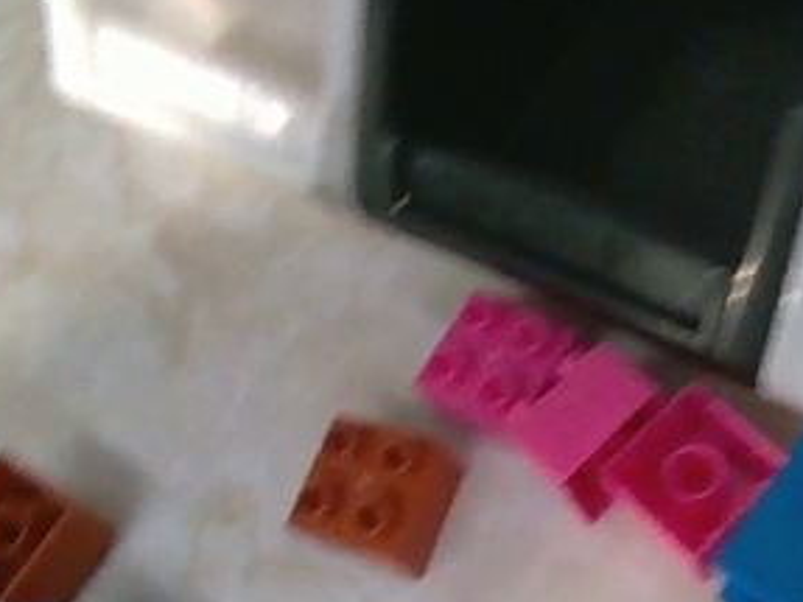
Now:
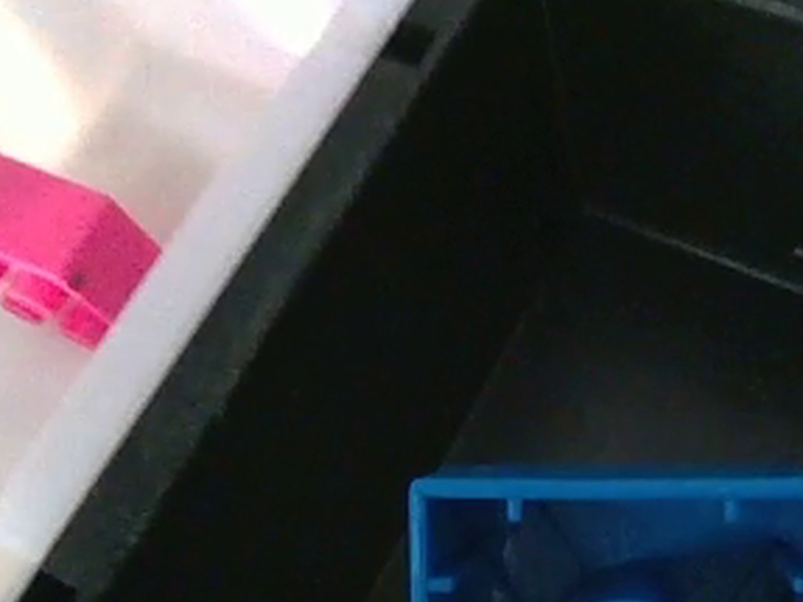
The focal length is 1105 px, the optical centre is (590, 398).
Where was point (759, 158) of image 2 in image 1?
out of view
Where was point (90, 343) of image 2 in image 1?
out of view
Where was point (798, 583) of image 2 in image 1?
on the gripper
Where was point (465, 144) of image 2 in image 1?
out of view
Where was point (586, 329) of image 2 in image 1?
out of view
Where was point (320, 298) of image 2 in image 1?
out of view
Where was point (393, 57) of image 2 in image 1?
out of view
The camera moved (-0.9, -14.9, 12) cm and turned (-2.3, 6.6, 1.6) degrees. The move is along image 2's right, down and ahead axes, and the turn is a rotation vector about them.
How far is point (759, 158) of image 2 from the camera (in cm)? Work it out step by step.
Same point in image 1: out of view, so can't triangulate
Depth ≈ 18.4 cm
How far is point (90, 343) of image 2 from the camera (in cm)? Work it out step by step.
Same point in image 1: out of view, so can't triangulate
Depth ≈ 22.9 cm
